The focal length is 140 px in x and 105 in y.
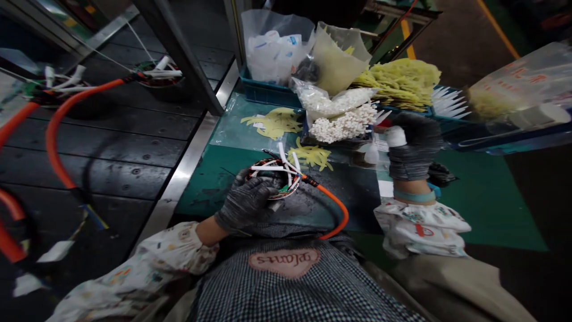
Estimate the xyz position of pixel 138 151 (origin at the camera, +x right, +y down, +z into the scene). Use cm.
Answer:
(-37.4, -3.5, 36.1)

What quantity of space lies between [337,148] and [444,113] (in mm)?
377

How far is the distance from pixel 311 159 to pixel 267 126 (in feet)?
0.61

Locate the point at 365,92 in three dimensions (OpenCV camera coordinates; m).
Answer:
(0.171, -0.195, 0.294)

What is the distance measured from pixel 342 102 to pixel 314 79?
5.82 inches

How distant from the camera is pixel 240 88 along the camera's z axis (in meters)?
0.46

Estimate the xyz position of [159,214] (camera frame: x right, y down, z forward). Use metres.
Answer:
(-0.283, 0.158, 0.318)

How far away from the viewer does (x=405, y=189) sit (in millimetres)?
246

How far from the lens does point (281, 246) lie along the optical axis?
30.1cm

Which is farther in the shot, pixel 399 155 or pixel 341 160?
pixel 341 160

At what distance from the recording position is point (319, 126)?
0.30 meters

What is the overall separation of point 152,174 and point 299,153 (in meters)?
0.38

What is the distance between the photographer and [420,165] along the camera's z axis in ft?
0.74

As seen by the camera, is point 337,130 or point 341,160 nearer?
point 337,130

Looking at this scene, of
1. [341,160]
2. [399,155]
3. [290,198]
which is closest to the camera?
[399,155]

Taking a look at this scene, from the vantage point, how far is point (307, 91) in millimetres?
282

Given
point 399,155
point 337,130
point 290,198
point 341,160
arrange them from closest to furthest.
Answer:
point 399,155
point 337,130
point 290,198
point 341,160

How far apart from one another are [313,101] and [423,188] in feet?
0.94

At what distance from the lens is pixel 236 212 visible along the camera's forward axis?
0.26 m

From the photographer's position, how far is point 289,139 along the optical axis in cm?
42.0

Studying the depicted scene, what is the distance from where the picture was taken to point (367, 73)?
1.264 ft

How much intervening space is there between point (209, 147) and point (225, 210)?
219 mm

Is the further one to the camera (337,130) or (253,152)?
(253,152)
